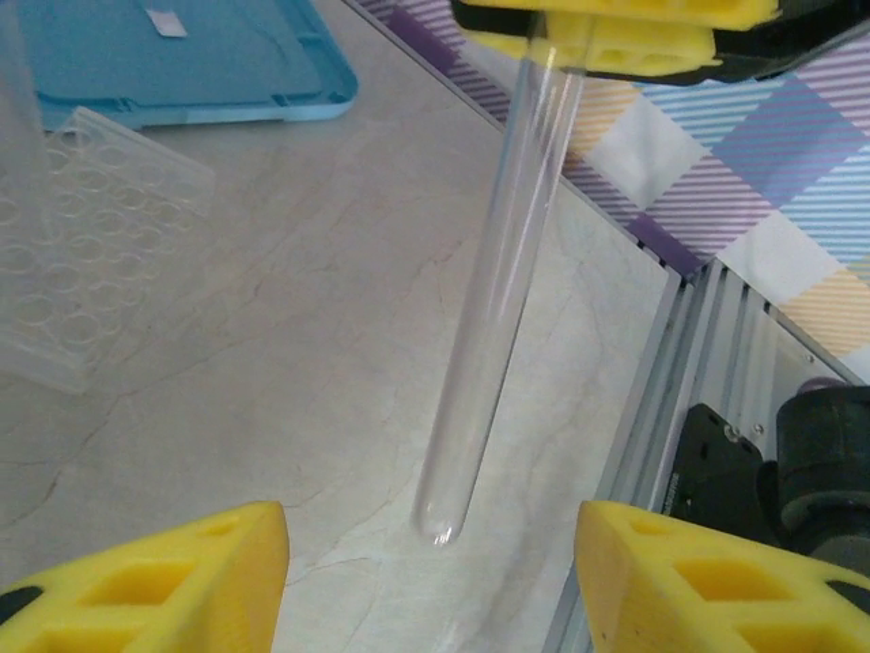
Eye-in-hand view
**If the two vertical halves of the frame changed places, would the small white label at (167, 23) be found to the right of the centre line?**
Yes

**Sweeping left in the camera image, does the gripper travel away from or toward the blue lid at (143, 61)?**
Toward

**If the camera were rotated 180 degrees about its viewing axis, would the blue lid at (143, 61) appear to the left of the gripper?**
No

